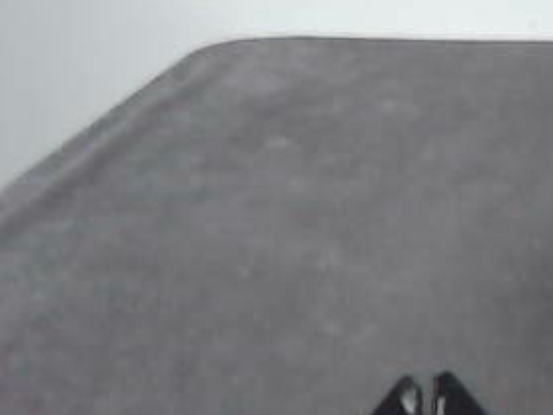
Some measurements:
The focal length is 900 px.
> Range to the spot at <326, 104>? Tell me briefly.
Relative to the camera, the spot at <326, 104> sits at a depth of 60.9 cm.
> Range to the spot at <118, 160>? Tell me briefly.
Relative to the camera, the spot at <118, 160> sits at a depth of 57.1 cm.
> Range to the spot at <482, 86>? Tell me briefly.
Relative to the camera, the spot at <482, 86> sits at a depth of 60.3 cm.
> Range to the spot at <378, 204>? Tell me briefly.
Relative to the camera, the spot at <378, 204> sits at a depth of 47.5 cm.
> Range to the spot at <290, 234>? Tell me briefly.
Relative to the camera, the spot at <290, 234> sits at a depth of 46.1 cm.
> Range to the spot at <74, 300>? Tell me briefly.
Relative to the camera, the spot at <74, 300> sits at a depth of 43.6 cm.
